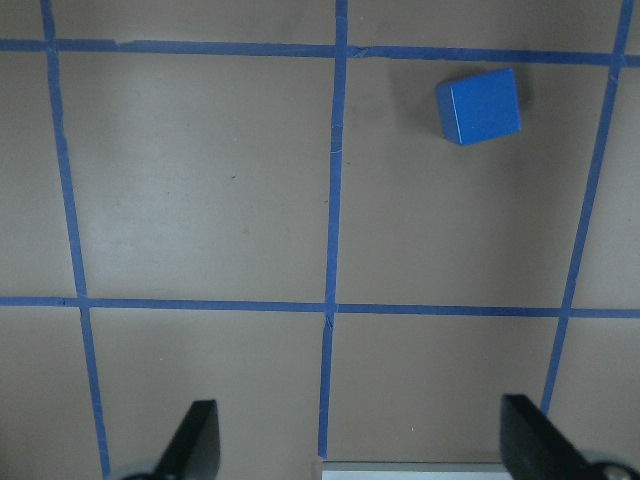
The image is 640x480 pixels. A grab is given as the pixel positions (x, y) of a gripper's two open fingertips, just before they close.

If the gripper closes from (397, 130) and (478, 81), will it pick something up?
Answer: No

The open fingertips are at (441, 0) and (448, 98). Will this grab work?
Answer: No

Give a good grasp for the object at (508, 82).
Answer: [[471, 151], [475, 58]]

